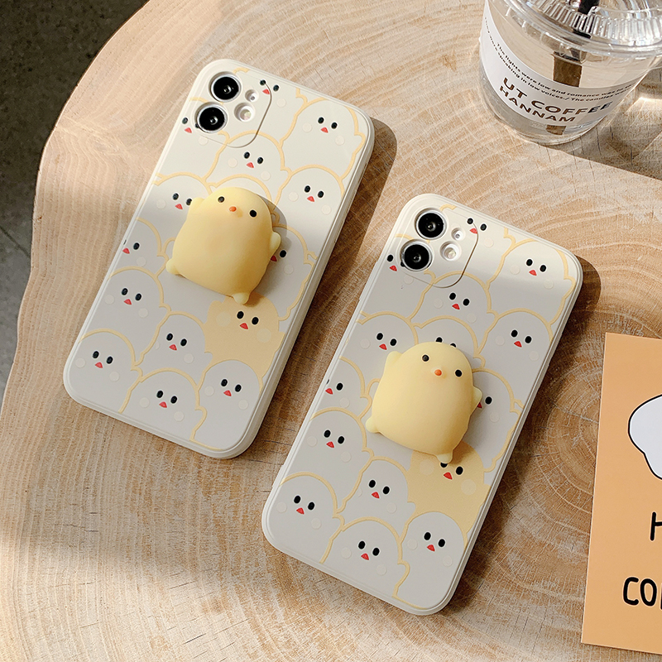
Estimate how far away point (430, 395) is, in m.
0.237
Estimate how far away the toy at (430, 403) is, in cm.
24.6
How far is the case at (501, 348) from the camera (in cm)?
26.0
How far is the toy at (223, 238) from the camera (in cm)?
25.4
